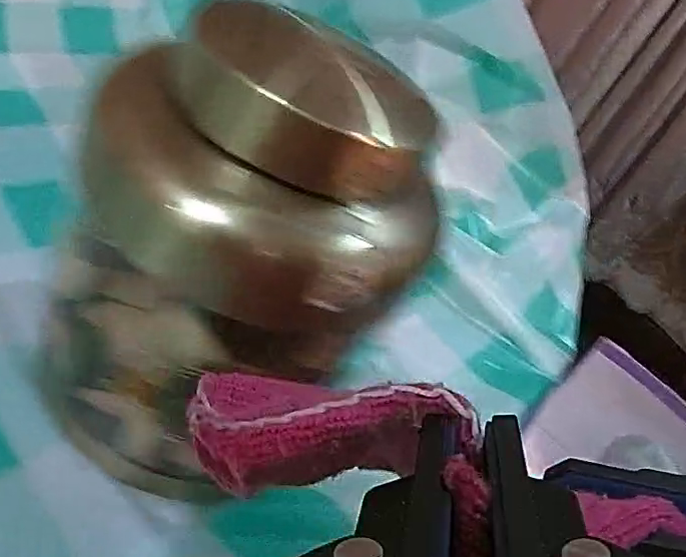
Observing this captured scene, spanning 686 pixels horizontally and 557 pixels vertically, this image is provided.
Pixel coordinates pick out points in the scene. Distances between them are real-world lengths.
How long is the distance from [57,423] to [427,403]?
0.610 ft

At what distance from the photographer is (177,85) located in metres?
0.172

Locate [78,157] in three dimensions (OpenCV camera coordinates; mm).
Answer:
(-85, -37, 180)

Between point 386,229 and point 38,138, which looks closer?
point 386,229

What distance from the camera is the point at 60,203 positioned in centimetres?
33.5

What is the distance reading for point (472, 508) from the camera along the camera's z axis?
0.091 m

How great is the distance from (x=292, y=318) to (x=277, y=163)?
1.68 inches

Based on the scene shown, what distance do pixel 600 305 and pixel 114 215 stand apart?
6.590ft

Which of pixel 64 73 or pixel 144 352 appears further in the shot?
pixel 64 73

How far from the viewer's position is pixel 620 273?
191.1cm

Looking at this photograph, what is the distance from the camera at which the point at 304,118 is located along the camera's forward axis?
0.523 ft

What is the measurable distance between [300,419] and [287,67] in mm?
103

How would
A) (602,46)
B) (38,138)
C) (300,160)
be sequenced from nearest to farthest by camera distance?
(300,160) < (38,138) < (602,46)

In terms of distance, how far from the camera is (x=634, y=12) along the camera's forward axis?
1.083 meters

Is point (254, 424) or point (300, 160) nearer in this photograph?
point (254, 424)

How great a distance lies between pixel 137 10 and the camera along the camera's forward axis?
530 millimetres

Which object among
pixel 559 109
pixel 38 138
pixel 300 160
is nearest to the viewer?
pixel 300 160

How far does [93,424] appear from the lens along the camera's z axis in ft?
0.727

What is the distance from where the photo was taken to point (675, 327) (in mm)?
1886

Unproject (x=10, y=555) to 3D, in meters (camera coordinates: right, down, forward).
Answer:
(-0.127, 0.099, 0.187)

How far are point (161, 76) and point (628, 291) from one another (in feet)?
6.647

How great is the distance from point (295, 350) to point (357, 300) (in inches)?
1.14

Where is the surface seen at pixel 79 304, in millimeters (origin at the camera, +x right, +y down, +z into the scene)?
(-96, 9, 210)
